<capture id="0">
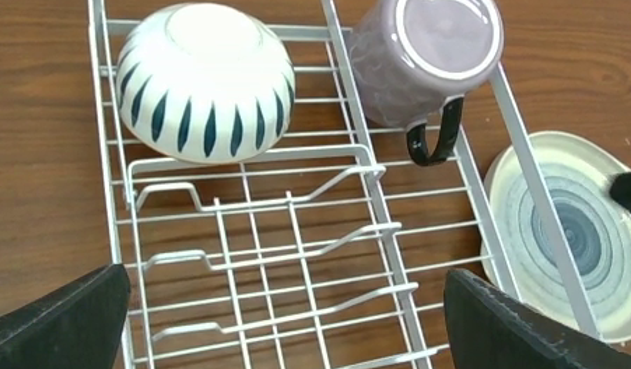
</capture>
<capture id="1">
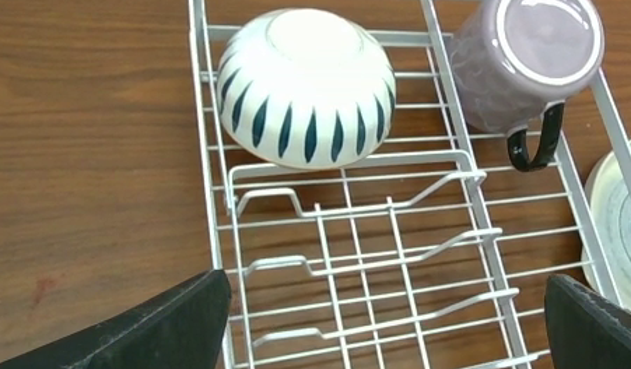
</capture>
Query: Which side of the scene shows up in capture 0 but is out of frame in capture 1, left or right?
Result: Right
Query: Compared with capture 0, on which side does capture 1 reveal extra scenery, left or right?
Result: Left
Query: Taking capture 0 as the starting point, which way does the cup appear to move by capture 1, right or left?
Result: Right
